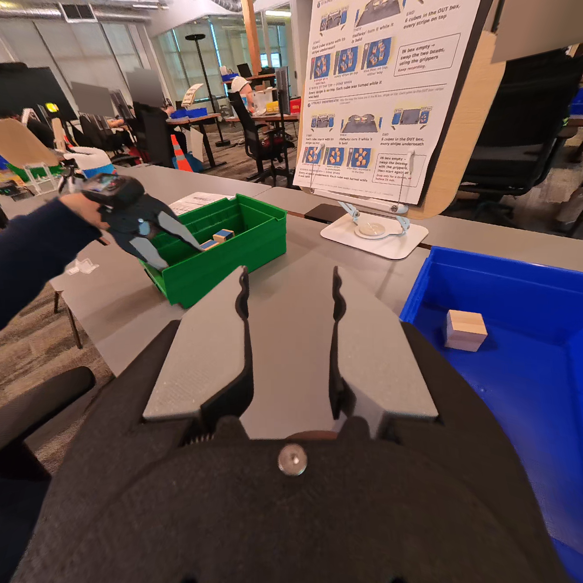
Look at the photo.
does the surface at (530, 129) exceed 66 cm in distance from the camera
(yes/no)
yes
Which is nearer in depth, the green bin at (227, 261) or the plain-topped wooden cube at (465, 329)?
The plain-topped wooden cube, by the look of it.
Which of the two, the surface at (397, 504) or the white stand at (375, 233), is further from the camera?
the white stand at (375, 233)
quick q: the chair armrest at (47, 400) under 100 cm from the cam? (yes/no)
yes
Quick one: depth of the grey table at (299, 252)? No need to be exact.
Maybe 59 cm.
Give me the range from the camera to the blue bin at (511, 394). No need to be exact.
29 cm or so.
